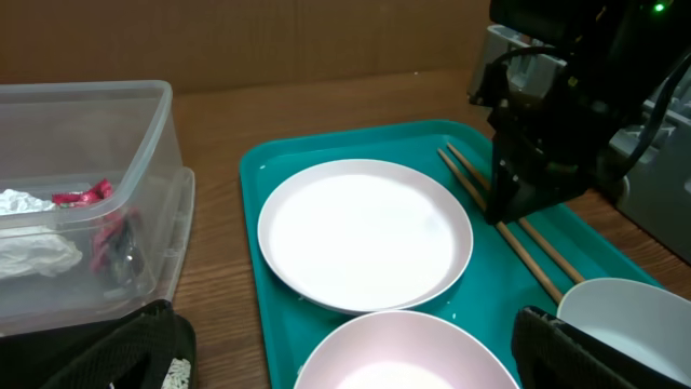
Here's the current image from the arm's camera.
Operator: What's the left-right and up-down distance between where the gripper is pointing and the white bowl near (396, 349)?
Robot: 3.2 cm to the right and 10.7 cm down
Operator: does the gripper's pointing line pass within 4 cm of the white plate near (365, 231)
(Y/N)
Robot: N
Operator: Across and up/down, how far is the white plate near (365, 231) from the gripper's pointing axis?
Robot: 1.8 cm to the right and 9.9 cm down
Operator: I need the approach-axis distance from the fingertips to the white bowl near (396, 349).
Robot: approximately 8.0 cm
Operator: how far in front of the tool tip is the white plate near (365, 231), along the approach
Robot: approximately 20.4 cm
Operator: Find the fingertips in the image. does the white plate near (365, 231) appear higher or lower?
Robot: higher
